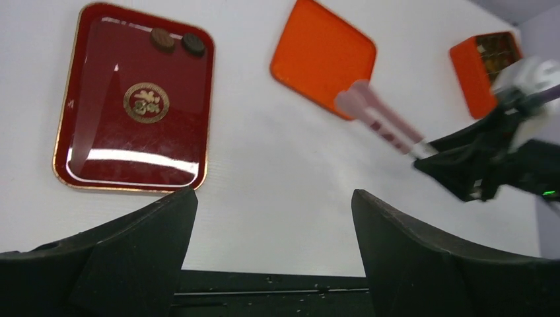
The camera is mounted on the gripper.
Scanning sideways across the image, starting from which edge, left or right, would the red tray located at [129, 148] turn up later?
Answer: right
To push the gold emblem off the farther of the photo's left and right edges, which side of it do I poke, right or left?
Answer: left
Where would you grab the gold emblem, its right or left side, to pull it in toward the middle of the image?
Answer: right
